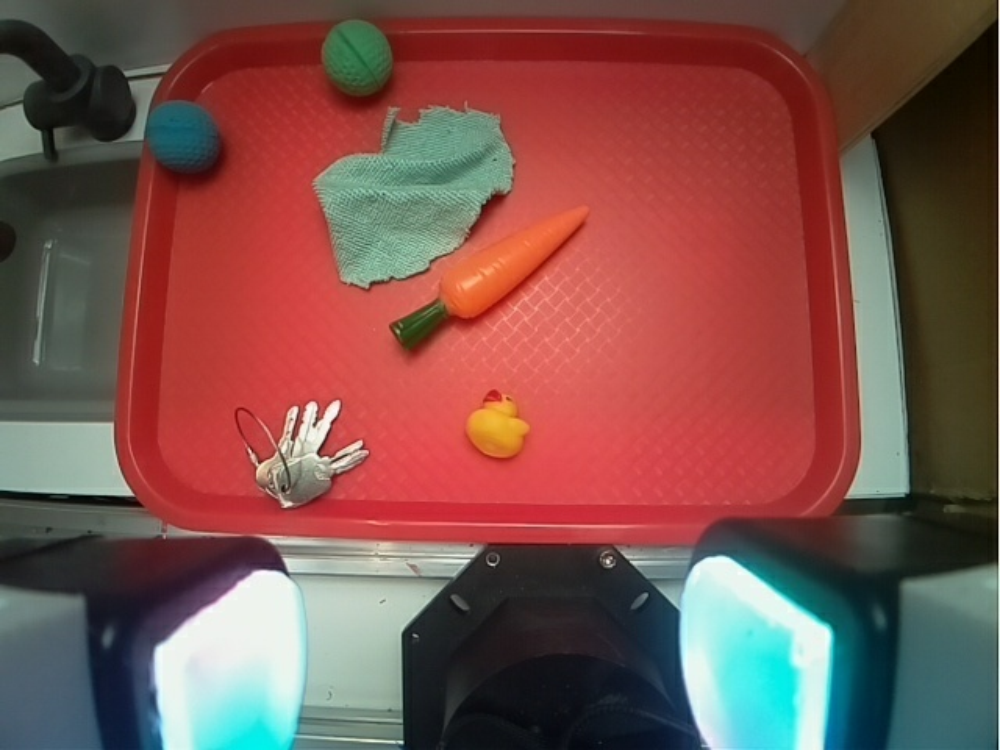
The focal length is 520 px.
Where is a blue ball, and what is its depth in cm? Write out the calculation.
Pixel: (182, 136)
Endpoints: (146, 137), (219, 137)
Span in pixels = 219 - 146 = 73 px
Real span ≈ 4.1 cm
Distance from the camera = focal length * real span / span in pixels = 520 * 4.1 / 73 = 29.2 cm
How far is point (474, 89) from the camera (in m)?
0.308
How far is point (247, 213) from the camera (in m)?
0.308
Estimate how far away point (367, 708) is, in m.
0.281
